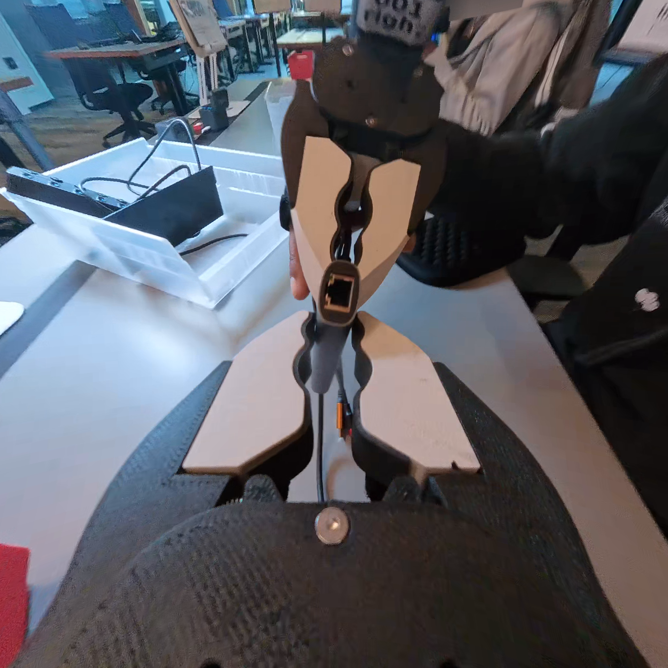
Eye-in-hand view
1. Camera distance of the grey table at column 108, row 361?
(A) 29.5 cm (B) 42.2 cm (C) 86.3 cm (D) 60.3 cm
A
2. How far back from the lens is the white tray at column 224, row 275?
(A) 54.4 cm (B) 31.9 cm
B
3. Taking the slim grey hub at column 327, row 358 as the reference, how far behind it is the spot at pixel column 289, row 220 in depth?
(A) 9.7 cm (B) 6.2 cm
B
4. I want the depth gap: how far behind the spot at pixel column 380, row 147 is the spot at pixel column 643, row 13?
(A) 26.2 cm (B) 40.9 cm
A
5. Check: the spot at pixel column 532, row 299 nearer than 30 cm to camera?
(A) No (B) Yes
A
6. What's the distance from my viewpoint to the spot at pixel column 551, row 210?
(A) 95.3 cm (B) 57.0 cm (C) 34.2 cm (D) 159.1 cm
C
